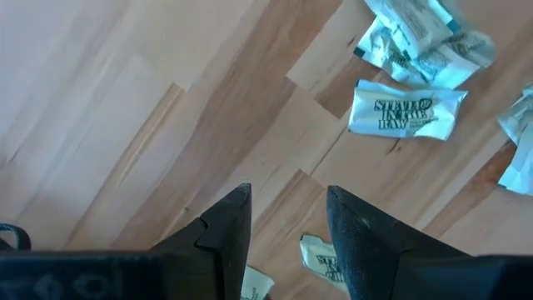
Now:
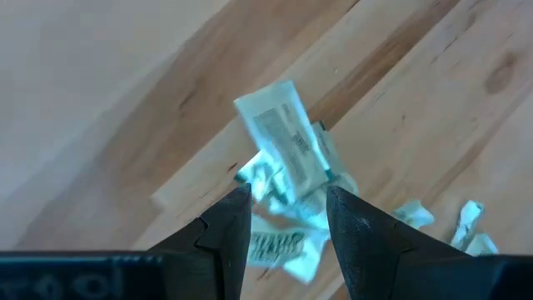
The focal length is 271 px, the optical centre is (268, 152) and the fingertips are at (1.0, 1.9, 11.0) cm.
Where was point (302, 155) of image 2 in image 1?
[419, 12]
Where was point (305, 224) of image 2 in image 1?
[432, 86]
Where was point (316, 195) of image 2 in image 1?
[441, 52]
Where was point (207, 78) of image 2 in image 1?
out of view
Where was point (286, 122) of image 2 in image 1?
out of view
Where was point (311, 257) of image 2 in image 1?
[445, 119]
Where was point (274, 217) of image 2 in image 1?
[398, 82]
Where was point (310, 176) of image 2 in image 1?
[430, 31]
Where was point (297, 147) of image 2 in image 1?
[412, 5]
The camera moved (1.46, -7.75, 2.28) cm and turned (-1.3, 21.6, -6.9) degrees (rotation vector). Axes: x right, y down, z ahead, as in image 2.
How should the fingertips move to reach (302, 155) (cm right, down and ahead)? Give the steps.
In image 1: (419, 12)
Lens distortion: small
With the camera's turn undone = (419, 12) rotated by (1.3, -21.6, 6.9) degrees = (318, 34)
Parallax in y = 34 - 155 = -121 px
Pixels from centre = 34 - 152 = -118 px
Depth = (focal length * move down - pixels from centre * move ahead) / parallax = (271 * (-7.75) - (-118) * 2.28) / (-121) = (-2100.25 - (-269.04)) / (-121) = -1831.21 / (-121) = 15.1 cm
Right of the camera = (x - centre x) * depth / focal length = (302 - 268) * 15.1 / 271 = 1.9 cm
Down from the camera = (y - centre y) * depth / focal length = (155 - 152) * 15.1 / 271 = 0.2 cm
From the fingertips = (right, down, depth) - fingertips = (1.9, 0.2, 15.1) - (1.0, 1.9, 11.0) = (0.9, -1.7, 4.1) cm
Is that point where the fingertips would close? no
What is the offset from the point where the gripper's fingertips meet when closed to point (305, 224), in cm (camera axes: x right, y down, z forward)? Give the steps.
In image 1: (432, 86)
Lens distortion: small
With the camera's turn undone = (432, 86) rotated by (1.3, -21.6, 6.9) degrees = (320, 101)
Parallax in y = 101 - 224 = -123 px
Pixels from centre = 101 - 152 = -51 px
Depth = (focal length * move down - pixels from centre * move ahead) / parallax = (271 * (-7.75) - (-51) * 2.28) / (-123) = (-2100.25 - (-116.28)) / (-123) = -1983.97 / (-123) = 16.1 cm
Right of the camera = (x - centre x) * depth / focal length = (305 - 268) * 16.1 / 271 = 2.2 cm
Down from the camera = (y - centre y) * depth / focal length = (224 - 152) * 16.1 / 271 = 4.3 cm
From the fingertips = (right, down, depth) - fingertips = (2.2, 4.3, 16.1) - (1.0, 1.9, 11.0) = (1.2, 2.4, 5.1) cm
Is that point where the fingertips would close? no
